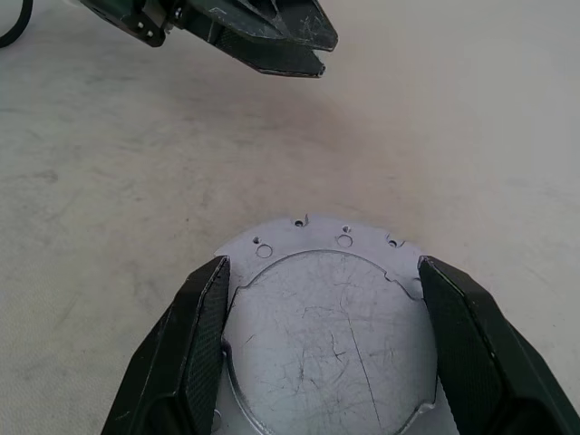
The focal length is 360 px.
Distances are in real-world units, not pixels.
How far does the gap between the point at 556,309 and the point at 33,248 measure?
19.0 cm

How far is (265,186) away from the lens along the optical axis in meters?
0.156

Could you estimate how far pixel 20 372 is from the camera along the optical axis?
0.338 feet

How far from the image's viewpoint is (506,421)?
6.4 centimetres

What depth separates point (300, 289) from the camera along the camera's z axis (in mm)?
102

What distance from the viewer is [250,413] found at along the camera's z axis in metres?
0.085

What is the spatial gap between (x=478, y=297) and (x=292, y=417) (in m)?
0.051

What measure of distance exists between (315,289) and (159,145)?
0.108 meters

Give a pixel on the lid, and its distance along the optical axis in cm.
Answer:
(331, 336), 9.6 cm

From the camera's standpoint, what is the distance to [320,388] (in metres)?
0.088

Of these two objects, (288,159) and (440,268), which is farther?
(288,159)

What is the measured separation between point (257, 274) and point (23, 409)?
0.074 meters

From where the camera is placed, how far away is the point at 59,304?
0.388ft

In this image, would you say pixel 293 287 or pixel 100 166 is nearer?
pixel 293 287

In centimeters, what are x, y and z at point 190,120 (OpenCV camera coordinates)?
(-4.7, -4.8, 17.6)

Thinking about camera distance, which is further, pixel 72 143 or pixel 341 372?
pixel 72 143

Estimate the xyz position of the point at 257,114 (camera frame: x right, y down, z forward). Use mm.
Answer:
(-14, -52, 179)

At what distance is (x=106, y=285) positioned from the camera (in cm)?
12.4
